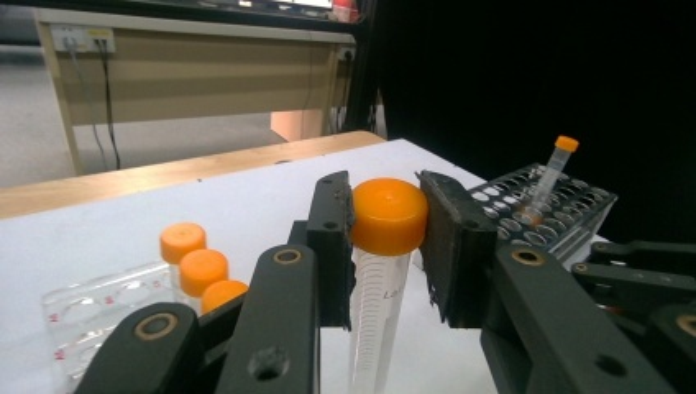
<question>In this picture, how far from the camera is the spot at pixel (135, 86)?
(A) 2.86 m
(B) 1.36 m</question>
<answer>(B) 1.36 m</answer>
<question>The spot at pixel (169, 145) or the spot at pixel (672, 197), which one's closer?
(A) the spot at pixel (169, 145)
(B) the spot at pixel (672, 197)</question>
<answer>(B) the spot at pixel (672, 197)</answer>
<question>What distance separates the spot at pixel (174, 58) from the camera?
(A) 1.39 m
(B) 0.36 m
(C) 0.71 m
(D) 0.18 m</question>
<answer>(A) 1.39 m</answer>
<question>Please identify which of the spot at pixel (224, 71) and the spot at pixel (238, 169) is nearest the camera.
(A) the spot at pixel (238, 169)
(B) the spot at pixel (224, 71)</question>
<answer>(A) the spot at pixel (238, 169)</answer>
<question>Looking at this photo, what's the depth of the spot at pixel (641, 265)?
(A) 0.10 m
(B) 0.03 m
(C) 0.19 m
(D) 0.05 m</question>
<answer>(C) 0.19 m</answer>
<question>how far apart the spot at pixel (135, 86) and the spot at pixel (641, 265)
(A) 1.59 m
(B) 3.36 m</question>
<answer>(A) 1.59 m</answer>
